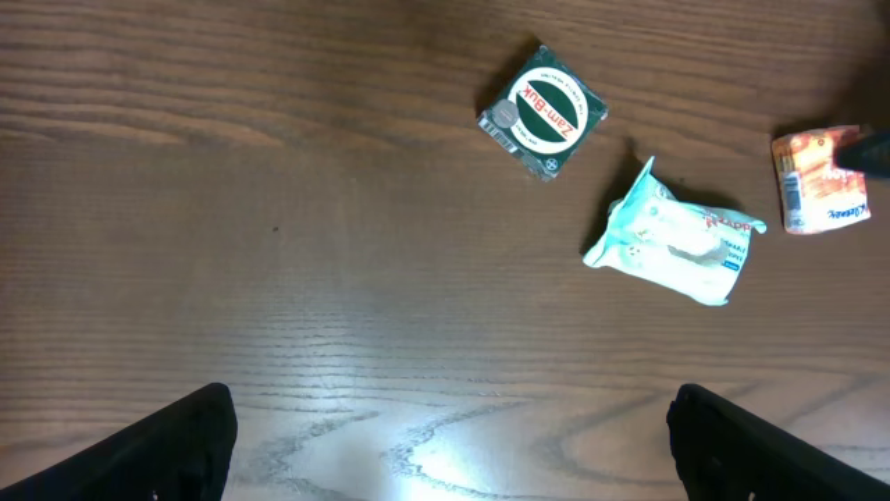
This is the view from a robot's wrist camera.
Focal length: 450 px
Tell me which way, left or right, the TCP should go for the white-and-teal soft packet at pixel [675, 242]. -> right
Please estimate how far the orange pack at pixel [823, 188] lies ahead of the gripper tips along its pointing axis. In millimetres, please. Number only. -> 252
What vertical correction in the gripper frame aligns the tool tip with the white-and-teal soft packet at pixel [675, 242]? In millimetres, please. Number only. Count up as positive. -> -58
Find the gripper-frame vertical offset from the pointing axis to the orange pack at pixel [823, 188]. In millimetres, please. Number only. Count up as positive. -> -33
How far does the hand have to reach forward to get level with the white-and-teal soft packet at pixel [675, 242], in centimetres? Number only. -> 20.8
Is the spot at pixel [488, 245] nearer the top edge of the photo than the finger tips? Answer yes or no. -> yes
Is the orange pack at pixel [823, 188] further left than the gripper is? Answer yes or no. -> no
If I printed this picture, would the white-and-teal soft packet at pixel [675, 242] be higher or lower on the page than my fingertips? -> higher
